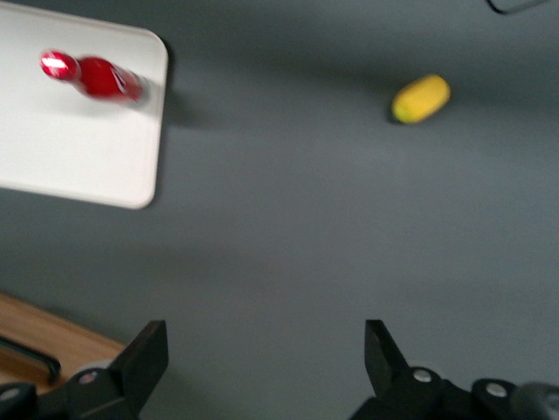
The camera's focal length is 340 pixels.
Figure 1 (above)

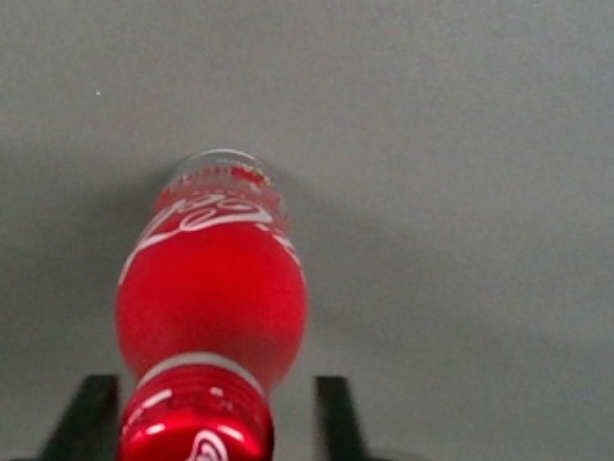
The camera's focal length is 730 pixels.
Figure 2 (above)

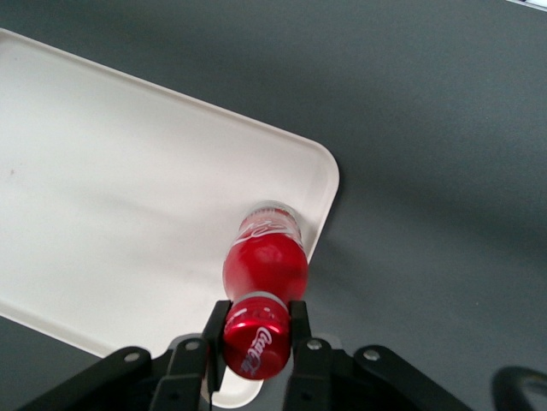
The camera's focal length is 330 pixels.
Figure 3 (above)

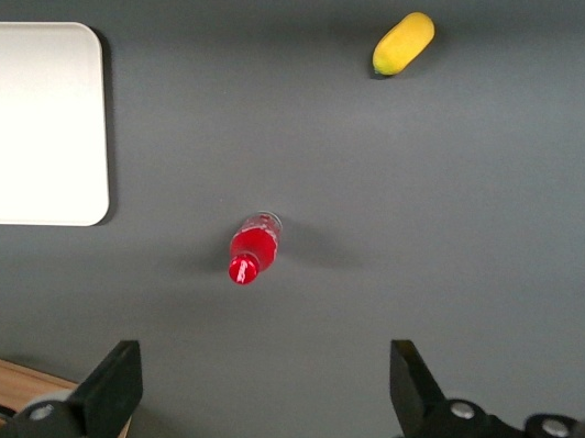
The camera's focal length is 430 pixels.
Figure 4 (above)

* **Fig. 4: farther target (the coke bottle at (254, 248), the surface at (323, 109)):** surface at (323, 109)
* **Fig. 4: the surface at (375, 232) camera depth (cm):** 58.0
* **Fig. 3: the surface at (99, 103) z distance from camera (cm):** 31.6
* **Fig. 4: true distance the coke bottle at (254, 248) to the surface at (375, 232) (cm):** 21.0
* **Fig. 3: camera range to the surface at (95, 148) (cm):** 31.8
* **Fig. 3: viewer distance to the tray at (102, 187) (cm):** 31.9
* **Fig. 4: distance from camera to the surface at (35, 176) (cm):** 56.7
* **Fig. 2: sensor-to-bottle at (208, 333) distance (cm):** 16.3
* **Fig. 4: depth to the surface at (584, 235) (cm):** 58.0
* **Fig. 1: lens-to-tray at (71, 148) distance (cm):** 52.7
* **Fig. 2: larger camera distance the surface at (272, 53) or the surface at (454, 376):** surface at (454, 376)
